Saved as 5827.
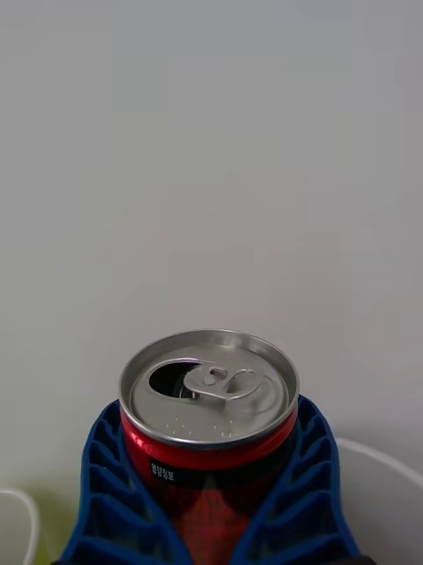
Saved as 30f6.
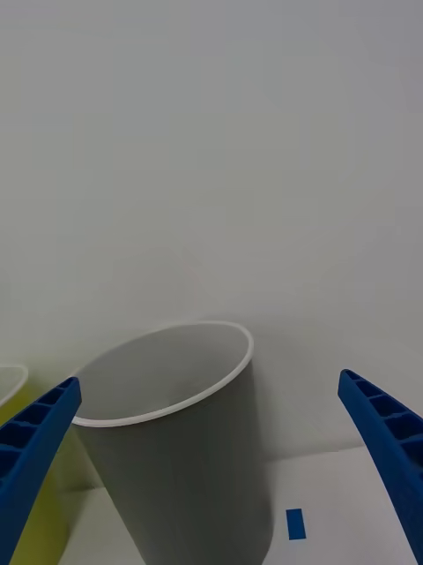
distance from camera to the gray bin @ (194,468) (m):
0.292
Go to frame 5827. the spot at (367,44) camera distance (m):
0.178
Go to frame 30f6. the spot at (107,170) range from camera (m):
0.418
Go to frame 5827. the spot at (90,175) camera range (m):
0.225
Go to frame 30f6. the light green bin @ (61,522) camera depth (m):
0.442
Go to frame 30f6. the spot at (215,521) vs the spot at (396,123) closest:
spot at (215,521)
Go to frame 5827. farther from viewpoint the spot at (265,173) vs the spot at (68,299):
spot at (68,299)
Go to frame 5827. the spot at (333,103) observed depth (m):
0.189
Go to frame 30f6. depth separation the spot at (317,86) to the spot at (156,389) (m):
0.068
